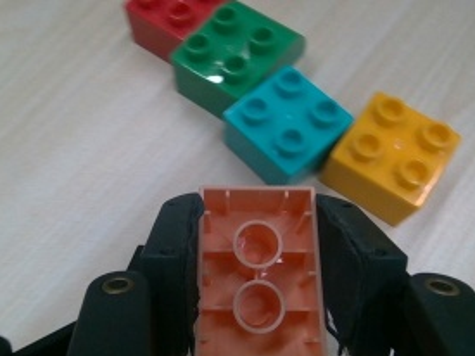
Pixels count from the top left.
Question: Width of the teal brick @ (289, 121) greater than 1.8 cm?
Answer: yes

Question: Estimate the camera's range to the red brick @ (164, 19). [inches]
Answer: approximately 5.5 in

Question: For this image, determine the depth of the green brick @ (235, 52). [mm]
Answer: approximately 133 mm

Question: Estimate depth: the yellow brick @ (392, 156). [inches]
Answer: approximately 4.7 in

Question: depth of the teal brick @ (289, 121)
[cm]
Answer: approximately 12.4 cm

